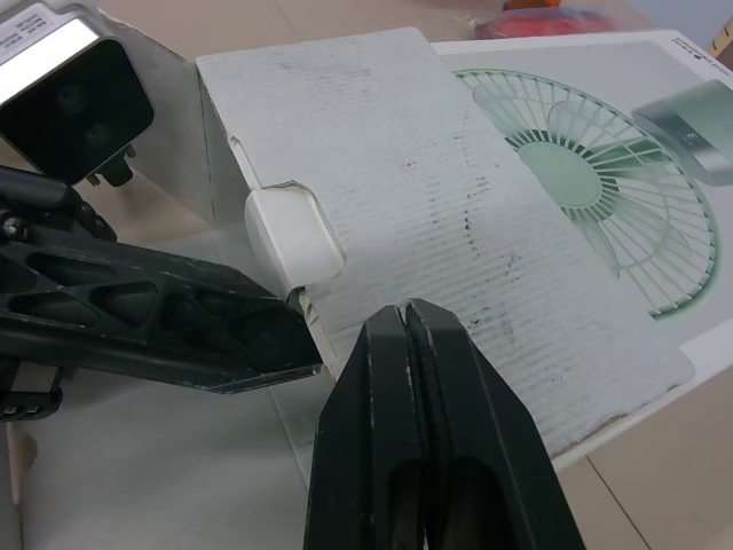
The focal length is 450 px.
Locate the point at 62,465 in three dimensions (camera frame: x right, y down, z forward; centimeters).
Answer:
(-9.7, 5.8, 14.0)

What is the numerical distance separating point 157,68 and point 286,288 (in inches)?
3.64

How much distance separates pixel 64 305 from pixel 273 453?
0.287ft

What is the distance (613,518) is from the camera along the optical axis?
0.167 meters

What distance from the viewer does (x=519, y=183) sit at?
0.131 m

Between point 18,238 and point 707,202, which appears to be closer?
point 18,238

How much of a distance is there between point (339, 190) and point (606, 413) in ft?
0.260

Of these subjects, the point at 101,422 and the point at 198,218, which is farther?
the point at 198,218

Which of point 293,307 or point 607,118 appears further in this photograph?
point 607,118

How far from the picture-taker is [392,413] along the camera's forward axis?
0.210 feet

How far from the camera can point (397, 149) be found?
5.05 inches

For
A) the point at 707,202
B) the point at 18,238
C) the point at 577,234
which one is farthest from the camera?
the point at 707,202

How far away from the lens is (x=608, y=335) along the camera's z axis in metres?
0.107

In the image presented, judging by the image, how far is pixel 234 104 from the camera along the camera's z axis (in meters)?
0.124

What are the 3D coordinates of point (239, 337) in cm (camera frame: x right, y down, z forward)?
(-3.2, 1.4, 11.0)

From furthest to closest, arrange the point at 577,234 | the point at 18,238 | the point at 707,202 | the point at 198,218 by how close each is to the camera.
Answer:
the point at 198,218 → the point at 707,202 → the point at 577,234 → the point at 18,238

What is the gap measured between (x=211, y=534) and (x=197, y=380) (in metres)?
0.067

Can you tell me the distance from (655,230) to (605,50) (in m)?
0.106

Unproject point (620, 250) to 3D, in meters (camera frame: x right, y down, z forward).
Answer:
(0.069, -0.008, 0.125)

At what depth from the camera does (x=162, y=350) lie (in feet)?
0.324

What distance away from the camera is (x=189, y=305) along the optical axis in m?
0.103

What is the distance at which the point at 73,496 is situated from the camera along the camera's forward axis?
0.449 feet

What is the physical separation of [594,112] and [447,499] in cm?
15.3
